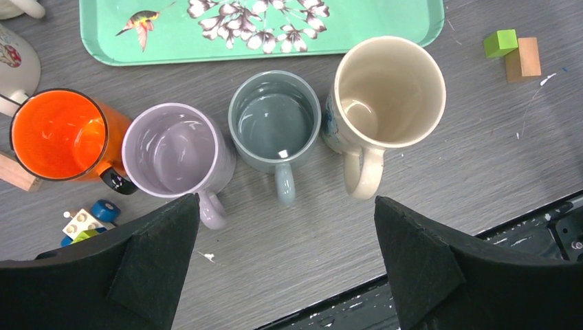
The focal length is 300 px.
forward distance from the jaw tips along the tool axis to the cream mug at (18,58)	22 cm
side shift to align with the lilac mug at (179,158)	13 cm to the left
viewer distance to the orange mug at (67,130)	33 cm
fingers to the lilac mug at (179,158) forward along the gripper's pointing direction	16 cm
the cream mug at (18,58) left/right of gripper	left
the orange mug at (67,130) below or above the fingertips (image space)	above
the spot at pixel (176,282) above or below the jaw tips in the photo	below
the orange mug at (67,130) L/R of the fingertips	left
